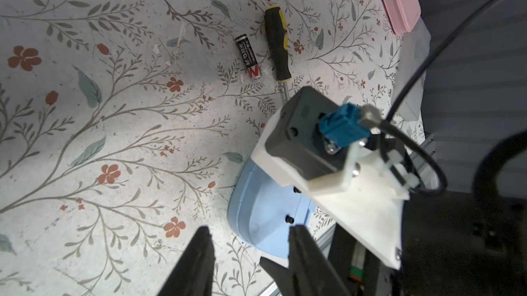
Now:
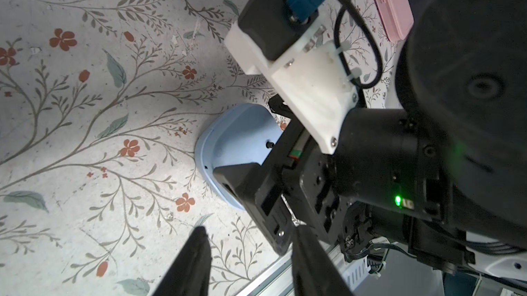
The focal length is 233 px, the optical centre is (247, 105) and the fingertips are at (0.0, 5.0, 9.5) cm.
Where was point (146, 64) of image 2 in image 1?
[124, 79]
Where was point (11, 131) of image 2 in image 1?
out of view
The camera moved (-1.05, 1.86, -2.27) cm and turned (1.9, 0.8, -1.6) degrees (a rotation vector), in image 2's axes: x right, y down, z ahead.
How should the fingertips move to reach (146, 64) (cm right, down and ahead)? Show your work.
In image 1: (124, 79)
Lens distortion: small
Without the rotation = (124, 79) rotated by (-1.9, -0.8, 1.6) degrees = (121, 83)
Shift in x = 121 - 146 = -25 px
Pixels from centre = 121 - 247 = -126 px
Depth = (focal length * move right - pixels from centre * move ahead) / shift = (233 * (-1.05) - (-126) * (-2.27)) / (-25) = (-244.65 - 286.02) / (-25) = -530.67 / (-25) = 21.2 cm
Right of the camera ≈ -9.3 cm
Down from the camera ≈ -3.5 cm
From the fingertips = (right, down, depth) - fingertips = (-9.3, -3.5, 21.2) - (0.0, 5.0, 9.5) = (-9.3, -8.5, 11.7) cm
Between the fingers? no
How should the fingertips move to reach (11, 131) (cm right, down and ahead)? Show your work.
In image 1: out of view, so can't triangulate
Depth by eye ≈ 15.9 cm
Right of the camera ≈ -16.2 cm
Down from the camera ≈ 1.6 cm
From the fingertips = (right, down, depth) - fingertips = (-16.2, 1.6, 15.9) - (0.0, 5.0, 9.5) = (-16.2, -3.4, 6.4) cm
Between the fingers? no
